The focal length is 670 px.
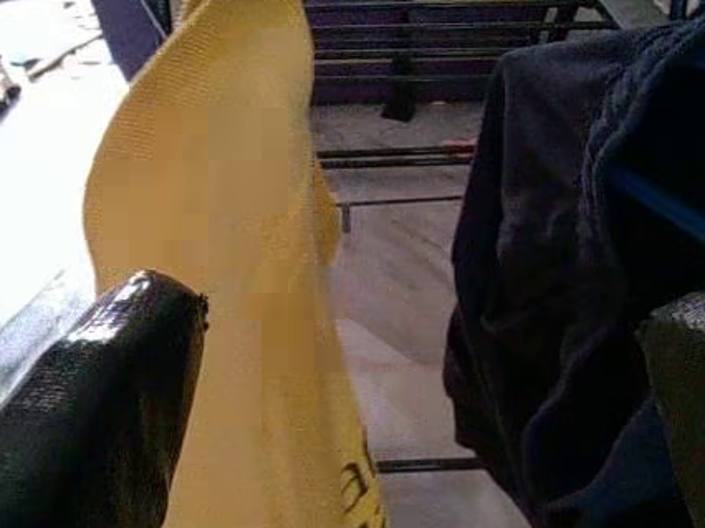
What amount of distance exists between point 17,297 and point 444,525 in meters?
0.804

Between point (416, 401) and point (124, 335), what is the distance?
907 millimetres

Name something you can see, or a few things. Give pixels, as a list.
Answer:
- yellow shirt (272, 378)

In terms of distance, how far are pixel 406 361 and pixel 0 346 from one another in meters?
0.642

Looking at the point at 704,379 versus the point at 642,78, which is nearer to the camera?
the point at 704,379

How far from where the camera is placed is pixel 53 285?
117.0 centimetres

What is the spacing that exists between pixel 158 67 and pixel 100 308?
93mm

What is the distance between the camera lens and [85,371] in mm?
68

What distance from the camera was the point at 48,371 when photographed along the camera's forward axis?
0.069 m

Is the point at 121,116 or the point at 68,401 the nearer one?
the point at 68,401

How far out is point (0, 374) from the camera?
3.352 feet

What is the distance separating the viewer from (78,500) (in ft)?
0.199

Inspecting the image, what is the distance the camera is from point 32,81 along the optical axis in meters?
1.714

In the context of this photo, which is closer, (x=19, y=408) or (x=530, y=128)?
(x=19, y=408)

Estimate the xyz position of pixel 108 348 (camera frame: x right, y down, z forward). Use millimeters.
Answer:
(-26, 9, 72)

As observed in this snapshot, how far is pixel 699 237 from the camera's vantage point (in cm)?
25.8

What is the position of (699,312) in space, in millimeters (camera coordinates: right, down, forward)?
(46, 6, 87)

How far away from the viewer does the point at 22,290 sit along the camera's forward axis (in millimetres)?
1160
